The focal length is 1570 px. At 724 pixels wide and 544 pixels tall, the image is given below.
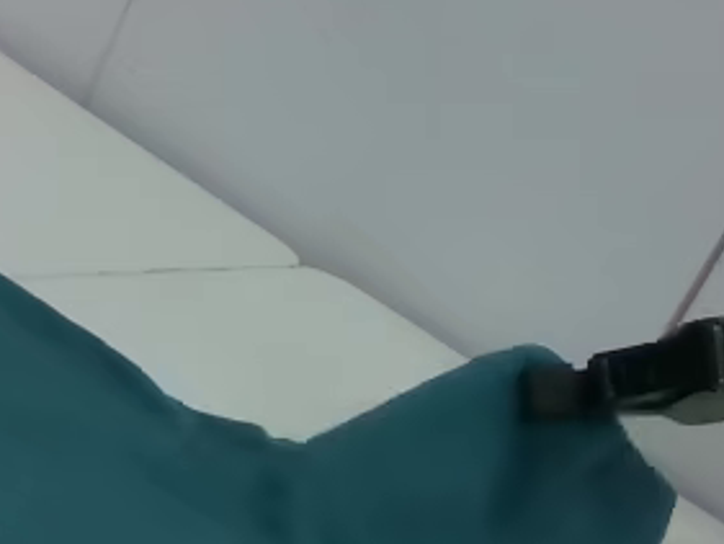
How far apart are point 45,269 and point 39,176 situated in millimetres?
130

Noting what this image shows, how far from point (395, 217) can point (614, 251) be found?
4.84 inches

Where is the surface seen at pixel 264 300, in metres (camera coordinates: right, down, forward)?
(-0.048, 0.014, 0.771)

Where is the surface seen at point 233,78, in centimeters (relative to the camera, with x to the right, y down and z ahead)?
(-7.5, -11.3, 92.0)

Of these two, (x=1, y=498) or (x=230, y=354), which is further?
(x=230, y=354)

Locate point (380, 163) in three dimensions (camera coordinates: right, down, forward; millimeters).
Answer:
(10, -60, 883)

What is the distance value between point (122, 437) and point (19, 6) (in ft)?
1.726

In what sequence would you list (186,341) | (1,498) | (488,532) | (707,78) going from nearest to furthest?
1. (1,498)
2. (488,532)
3. (186,341)
4. (707,78)

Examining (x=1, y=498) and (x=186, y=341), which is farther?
(x=186, y=341)

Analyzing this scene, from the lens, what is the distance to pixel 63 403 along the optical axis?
0.528 metres

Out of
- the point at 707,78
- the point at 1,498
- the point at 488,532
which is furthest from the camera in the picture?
the point at 707,78

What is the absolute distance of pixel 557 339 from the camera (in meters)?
0.845

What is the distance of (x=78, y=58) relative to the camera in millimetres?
965

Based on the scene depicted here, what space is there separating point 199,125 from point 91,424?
43.1 cm

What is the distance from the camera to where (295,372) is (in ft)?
2.285

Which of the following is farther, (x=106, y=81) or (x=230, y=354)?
(x=106, y=81)

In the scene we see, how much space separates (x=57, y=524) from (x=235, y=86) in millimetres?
504

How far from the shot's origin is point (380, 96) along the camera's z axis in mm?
882

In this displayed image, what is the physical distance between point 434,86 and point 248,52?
0.387ft

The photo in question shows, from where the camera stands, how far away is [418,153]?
873mm

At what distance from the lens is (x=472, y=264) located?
863 mm

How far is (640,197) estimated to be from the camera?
2.706 feet

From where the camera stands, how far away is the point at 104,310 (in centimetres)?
64.9
